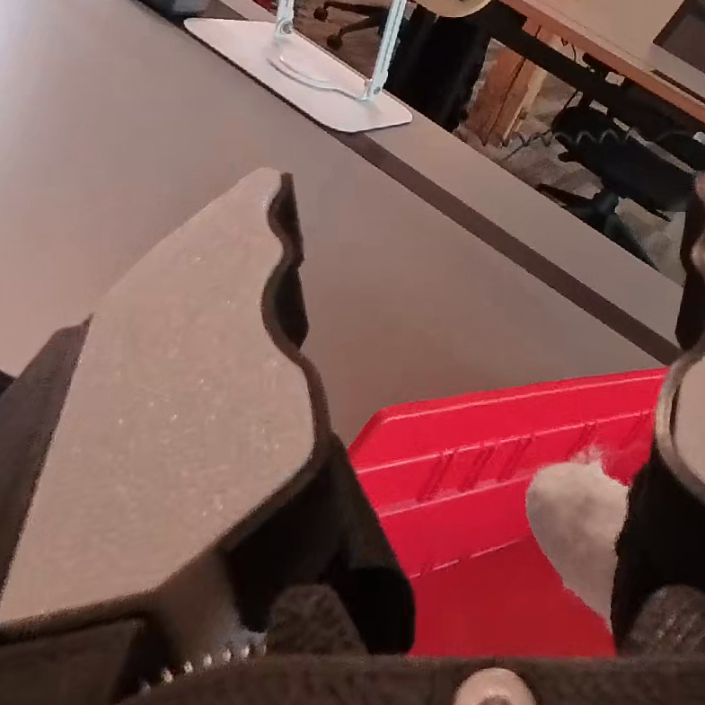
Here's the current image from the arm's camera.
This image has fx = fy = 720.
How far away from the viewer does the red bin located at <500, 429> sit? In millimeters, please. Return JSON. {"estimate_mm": 310}
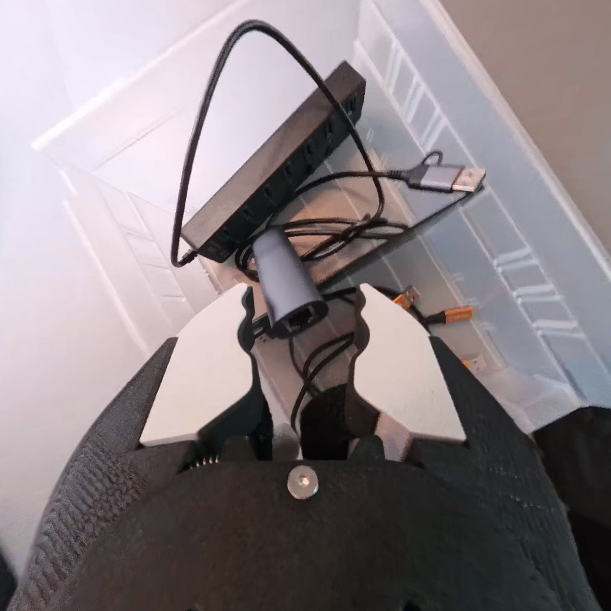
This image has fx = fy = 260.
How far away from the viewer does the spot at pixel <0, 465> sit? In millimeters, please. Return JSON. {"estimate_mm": 261}
